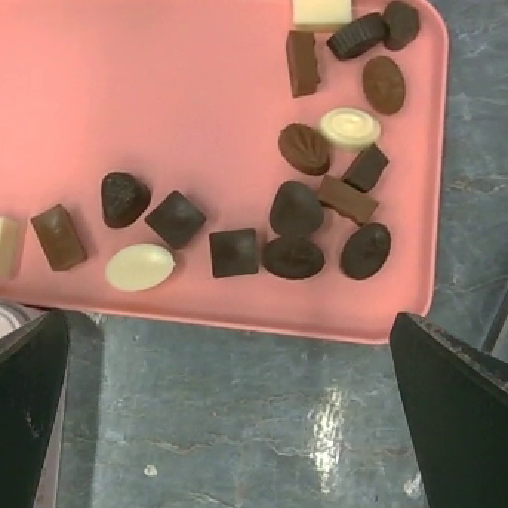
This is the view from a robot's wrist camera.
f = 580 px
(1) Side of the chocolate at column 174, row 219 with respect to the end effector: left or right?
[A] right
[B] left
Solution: [B]
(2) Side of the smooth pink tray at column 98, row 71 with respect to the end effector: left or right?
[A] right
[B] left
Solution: [B]
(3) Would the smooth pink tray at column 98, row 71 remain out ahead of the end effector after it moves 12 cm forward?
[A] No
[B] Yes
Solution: [B]
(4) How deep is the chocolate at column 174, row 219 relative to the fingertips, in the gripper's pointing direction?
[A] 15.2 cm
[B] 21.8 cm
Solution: [A]
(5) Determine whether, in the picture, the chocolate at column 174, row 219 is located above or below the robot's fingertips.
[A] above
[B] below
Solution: [A]
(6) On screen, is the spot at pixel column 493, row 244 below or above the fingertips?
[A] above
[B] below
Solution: [A]
